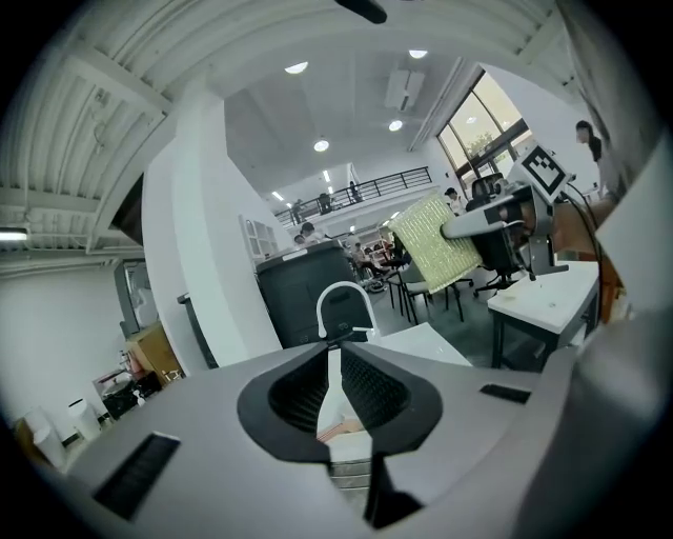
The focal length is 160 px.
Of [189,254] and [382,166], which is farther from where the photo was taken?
[382,166]

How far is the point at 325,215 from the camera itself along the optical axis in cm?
586.2

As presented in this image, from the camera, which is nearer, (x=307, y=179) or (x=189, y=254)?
(x=189, y=254)

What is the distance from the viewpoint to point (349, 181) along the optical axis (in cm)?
582.8

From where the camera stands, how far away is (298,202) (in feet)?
19.18

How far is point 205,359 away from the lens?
39.94 inches

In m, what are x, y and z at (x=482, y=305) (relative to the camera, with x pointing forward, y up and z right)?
(1.315, -0.403, 1.560)

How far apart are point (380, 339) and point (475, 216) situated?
0.57 m

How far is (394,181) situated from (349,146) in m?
2.20

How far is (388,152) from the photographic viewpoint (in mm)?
5408

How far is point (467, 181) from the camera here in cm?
455.7

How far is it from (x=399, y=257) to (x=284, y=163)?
4937 mm

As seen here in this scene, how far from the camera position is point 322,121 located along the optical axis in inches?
148.71

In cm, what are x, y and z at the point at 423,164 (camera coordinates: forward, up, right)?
(535.6, 422.2, 359.4)

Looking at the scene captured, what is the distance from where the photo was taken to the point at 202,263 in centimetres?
51.5

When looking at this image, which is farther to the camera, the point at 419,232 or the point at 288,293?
the point at 288,293

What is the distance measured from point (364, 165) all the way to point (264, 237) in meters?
5.21

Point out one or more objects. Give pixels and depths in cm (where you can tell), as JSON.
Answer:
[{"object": "scrubber", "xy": [433, 243], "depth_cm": 20.3}, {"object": "arched faucet", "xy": [323, 310]}]
